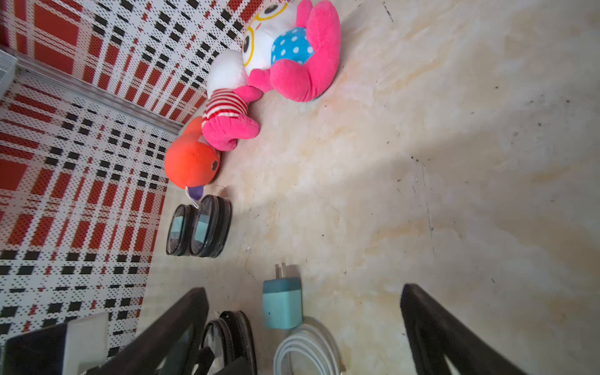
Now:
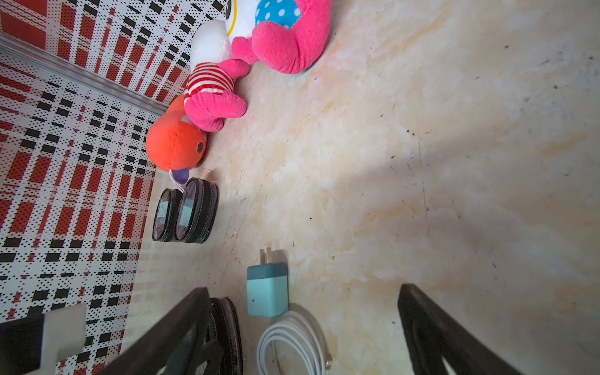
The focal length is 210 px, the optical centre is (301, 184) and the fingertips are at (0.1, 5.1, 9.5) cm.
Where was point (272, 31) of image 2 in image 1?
[289, 68]
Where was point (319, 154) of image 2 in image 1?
[330, 175]
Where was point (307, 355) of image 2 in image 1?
[322, 365]
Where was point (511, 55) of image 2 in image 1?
[501, 95]
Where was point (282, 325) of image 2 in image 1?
[298, 336]
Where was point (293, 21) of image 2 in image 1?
[306, 57]
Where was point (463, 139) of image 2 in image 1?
[462, 166]
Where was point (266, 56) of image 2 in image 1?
[282, 88]
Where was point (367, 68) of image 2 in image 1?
[374, 99]
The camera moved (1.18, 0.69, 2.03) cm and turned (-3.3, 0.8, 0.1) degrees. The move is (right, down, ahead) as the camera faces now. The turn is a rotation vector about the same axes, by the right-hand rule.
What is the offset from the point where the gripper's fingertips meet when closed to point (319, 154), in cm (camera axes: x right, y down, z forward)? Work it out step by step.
Match in image 1: (330, 175)
Lens distortion: small
With the camera's turn undone = (330, 175) rotated by (3.3, -0.8, -0.1) degrees = (327, 163)
Shift in y = 163 - 154 = 9 px, too small to triangulate
Estimated depth: about 23.7 cm
Right of the camera: about 2.0 cm
Down from the camera: about -3.2 cm
Offset = (right, down, depth) - fingertips = (2.0, -3.2, 23.7) - (0.1, 5.1, 9.5) = (1.9, -8.3, 14.2) cm
Would the fingertips close on that exact spot? no
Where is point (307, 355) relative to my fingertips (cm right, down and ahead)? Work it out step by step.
Match in image 1: (322, 365)
Lens distortion: small, but non-square pixels can throw off triangulation
Estimated depth: about 17.3 cm
Right of the camera: about 0.4 cm
Down from the camera: about 13.1 cm
Offset = (right, down, depth) - fingertips = (0.4, 13.1, 17.3) - (0.1, 5.1, 9.5) = (0.3, 8.0, 7.8) cm
Would the fingertips close on that exact spot? no
